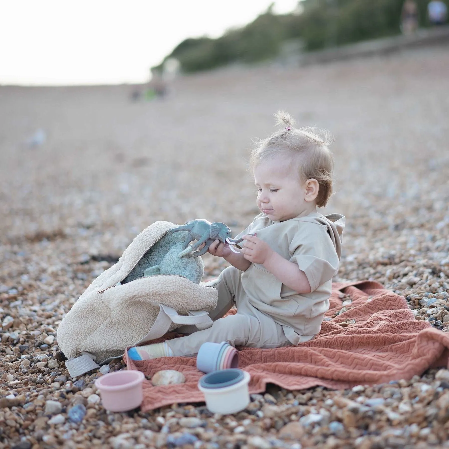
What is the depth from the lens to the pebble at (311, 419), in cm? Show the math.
Edge pixels: (300, 422), (322, 415)
True size across the view ≈ 10.3 cm
Size in the image = √((322 − 300)² + (422 − 415)²) = 23 px
Focal length ≈ 510 px
Depth = focal length × true size / size in the image = 510 × 10.3 / 23 = 228.4 cm
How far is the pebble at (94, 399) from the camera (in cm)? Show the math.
Edge pixels: (87, 399), (100, 399)
True size across the view ≈ 6.7 cm
Size in the image = 100 − 87 = 13 px
Depth = focal length × true size / size in the image = 510 × 6.7 / 13 = 262.8 cm
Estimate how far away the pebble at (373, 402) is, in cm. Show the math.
Edge pixels: (365, 403), (384, 401)
True size across the view ≈ 8.9 cm
Size in the image = √((384 − 365)² + (403 − 401)²) = 19 px
Depth = focal length × true size / size in the image = 510 × 8.9 / 19 = 238.9 cm
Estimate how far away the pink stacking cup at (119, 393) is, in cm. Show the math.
Edge pixels: (94, 384), (142, 384)
True size across the view ≈ 22.7 cm
Size in the image = 142 − 94 = 48 px
Depth = focal length × true size / size in the image = 510 × 22.7 / 48 = 241.2 cm
